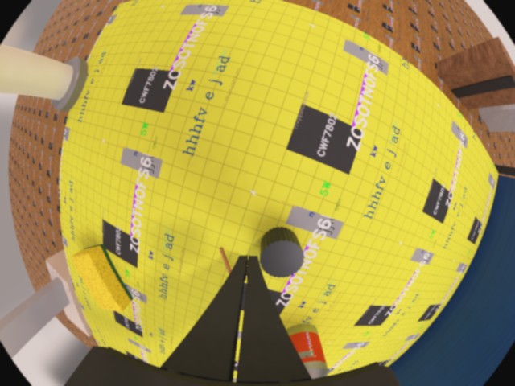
Prompt: Please tell me the depth of the point at <286, 157> as seen from the camera.
Response: 16.6 cm.

Prompt: What is the forward (approach-axis) distance from the jaw tips to the cap @ <281, 252>?
Response: 0.7 cm.

Prompt: Which way must you shift to be aligned with the sponge @ <102, 278>: left or right?
Response: Left.

